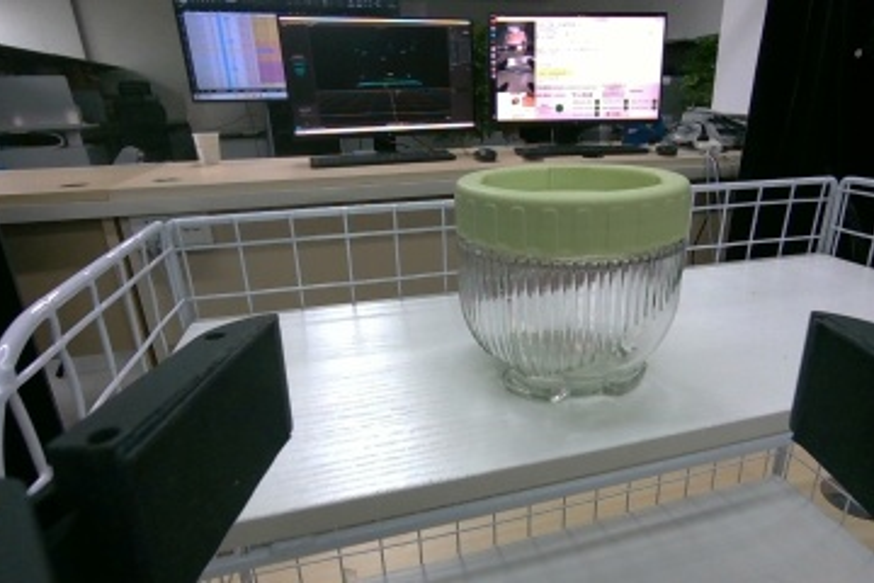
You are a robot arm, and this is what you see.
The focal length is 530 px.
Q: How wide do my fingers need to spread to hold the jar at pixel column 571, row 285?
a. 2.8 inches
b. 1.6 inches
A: a
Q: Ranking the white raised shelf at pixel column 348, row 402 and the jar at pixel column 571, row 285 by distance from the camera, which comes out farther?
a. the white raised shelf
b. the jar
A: a
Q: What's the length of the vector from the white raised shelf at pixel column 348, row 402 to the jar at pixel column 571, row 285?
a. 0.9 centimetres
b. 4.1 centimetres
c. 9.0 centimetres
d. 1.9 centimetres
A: c
